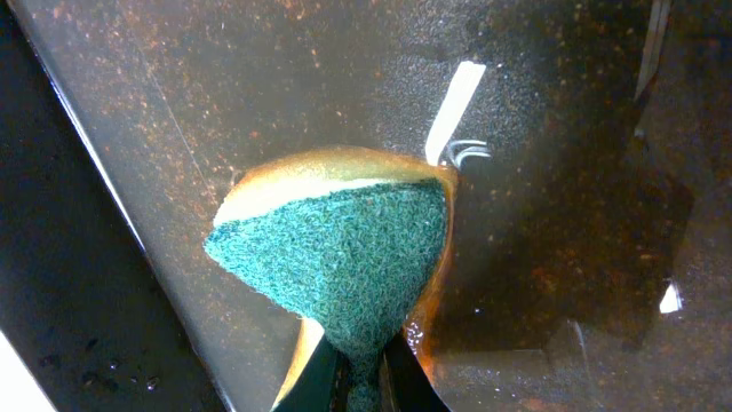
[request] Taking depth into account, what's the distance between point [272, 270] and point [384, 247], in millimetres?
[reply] 24 mm
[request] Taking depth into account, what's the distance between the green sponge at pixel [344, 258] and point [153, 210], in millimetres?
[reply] 73 mm
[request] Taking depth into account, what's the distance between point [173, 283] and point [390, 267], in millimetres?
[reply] 85 mm
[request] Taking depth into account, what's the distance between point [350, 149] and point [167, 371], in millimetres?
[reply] 97 mm
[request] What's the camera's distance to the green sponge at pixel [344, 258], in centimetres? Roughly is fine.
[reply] 7 cm
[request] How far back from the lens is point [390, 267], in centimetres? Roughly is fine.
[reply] 7 cm
